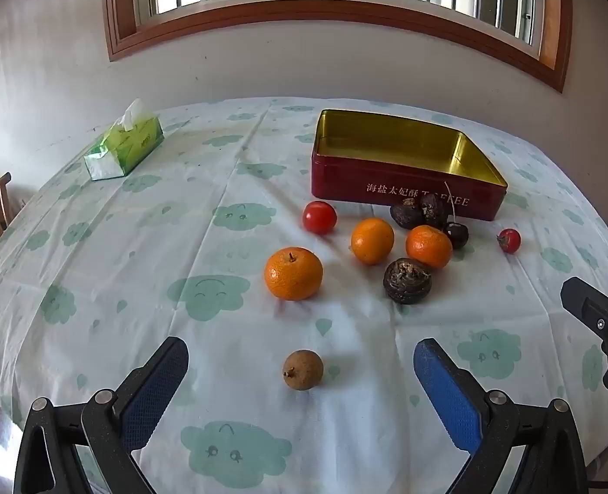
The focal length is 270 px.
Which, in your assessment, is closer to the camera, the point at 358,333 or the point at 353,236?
the point at 358,333

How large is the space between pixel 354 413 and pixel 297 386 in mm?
41

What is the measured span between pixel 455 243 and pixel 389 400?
16.2 centimetres

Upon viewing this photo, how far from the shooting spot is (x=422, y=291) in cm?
18.4

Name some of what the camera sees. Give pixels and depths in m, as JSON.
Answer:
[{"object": "brown longan", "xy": [302, 370], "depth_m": 0.141}, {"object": "open red tin", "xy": [403, 189], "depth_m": 0.264}, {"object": "white cloth", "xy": [221, 402], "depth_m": 0.144}, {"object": "green tissue pack", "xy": [125, 150], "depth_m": 0.334}, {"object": "dark cherry", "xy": [456, 234], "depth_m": 0.228}]

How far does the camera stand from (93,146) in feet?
1.082

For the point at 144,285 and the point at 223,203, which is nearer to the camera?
the point at 144,285

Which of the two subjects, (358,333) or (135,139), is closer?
(358,333)

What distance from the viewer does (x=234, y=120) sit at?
485 millimetres

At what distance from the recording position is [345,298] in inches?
7.84

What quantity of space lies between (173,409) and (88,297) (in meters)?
0.147

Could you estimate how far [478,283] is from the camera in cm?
20.7

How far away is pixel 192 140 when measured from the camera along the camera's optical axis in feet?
1.386

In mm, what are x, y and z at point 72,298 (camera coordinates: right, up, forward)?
(-233, -48, 191)

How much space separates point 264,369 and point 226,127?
1.456 feet

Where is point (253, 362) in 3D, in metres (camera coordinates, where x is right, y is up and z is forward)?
(-0.034, -0.076, 0.164)

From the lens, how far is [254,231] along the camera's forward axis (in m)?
0.253

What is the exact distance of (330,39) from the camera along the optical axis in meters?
0.562
